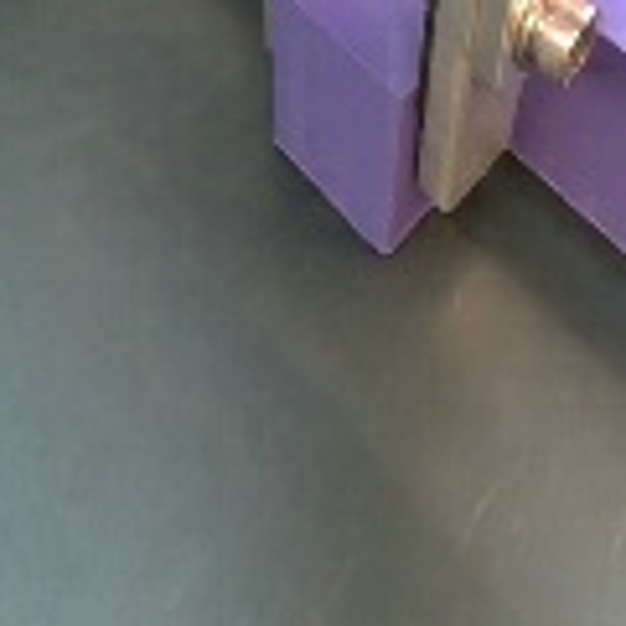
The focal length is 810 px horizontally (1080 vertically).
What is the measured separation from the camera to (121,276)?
14.7cm

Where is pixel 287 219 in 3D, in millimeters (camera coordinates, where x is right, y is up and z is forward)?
(-5, 13, 154)

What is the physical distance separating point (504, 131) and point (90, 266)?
81 millimetres

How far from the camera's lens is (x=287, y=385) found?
138 millimetres

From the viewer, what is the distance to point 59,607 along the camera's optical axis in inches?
4.80

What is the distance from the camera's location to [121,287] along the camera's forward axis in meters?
0.146

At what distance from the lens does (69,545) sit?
0.413 feet

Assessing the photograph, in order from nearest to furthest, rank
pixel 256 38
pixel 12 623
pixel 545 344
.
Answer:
pixel 12 623 < pixel 545 344 < pixel 256 38

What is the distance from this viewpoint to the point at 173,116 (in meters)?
0.165

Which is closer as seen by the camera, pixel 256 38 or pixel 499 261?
pixel 499 261

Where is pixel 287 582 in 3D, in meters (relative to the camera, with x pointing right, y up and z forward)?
(-0.004, -0.030, 0.124)

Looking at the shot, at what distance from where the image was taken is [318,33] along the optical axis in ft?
0.477

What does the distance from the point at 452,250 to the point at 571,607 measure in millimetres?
52

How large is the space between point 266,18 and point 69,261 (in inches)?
2.24

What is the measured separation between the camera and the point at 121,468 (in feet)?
0.431

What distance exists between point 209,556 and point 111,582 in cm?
1.5

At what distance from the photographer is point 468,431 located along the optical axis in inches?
5.31

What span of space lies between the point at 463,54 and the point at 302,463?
55 millimetres

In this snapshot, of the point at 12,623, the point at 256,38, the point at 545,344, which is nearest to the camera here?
the point at 12,623

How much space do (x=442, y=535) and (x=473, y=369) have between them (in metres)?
0.024

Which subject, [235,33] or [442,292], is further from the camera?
[235,33]

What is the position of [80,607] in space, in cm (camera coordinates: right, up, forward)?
(-3.4, -3.2, 12.2)
